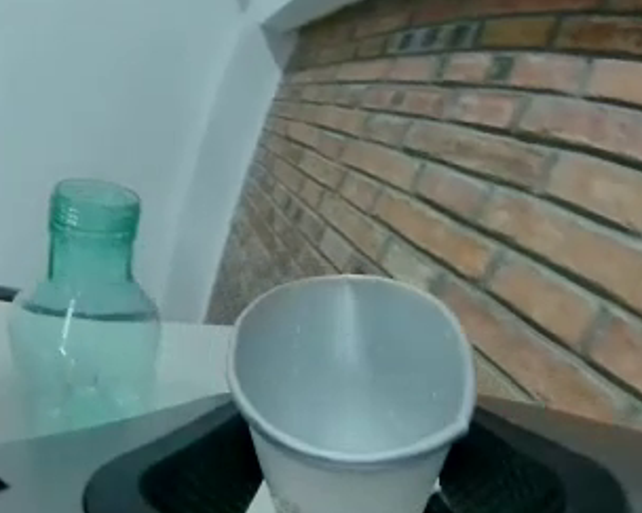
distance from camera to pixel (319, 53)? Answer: It's roughly 85.6cm from the lens.
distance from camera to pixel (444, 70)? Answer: It's roughly 42.0cm from the lens.
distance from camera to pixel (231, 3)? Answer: It's roughly 101.8cm from the lens.
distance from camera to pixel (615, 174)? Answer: It's roughly 21.7cm from the lens.
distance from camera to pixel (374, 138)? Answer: It's roughly 54.5cm from the lens.
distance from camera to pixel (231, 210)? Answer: It's roughly 131.3cm from the lens.
